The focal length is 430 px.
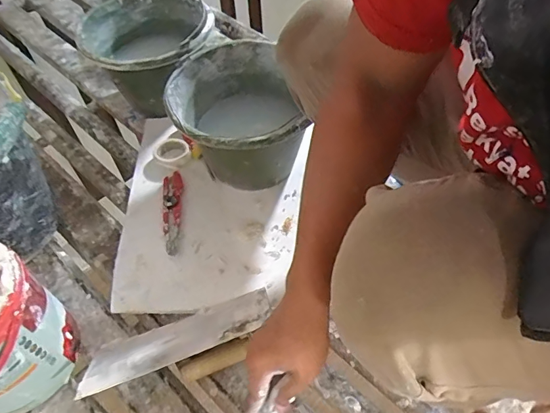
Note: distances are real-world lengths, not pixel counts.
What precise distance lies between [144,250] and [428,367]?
20.83 inches

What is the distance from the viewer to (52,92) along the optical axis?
3.085ft

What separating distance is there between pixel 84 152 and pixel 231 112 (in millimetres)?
307

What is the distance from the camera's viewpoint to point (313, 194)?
1.421 feet

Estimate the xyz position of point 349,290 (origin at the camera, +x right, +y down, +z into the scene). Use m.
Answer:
(0.050, 0.056, 0.283)

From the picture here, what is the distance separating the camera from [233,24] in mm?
1092

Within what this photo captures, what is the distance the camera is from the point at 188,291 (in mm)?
645

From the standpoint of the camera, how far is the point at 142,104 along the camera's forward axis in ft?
2.892

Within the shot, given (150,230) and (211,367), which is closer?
(211,367)

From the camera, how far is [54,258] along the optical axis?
708 millimetres

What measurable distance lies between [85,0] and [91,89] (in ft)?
1.152

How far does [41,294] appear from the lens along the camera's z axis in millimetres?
544

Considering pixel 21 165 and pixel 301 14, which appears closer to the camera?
pixel 301 14

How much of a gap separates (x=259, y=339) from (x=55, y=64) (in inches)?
34.16

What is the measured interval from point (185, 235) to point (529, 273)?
0.544 meters

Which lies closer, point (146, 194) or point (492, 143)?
point (492, 143)

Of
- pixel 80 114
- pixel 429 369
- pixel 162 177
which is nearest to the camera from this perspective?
pixel 429 369

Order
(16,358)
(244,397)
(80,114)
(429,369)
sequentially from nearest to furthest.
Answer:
(429,369) < (16,358) < (244,397) < (80,114)

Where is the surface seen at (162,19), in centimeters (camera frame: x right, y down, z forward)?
(-23.0, -38.3, 89.8)

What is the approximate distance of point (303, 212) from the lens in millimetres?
441

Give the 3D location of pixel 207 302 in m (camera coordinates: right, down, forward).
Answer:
(-0.100, 0.144, 0.634)

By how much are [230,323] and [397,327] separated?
35.2 cm

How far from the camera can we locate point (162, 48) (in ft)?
3.066
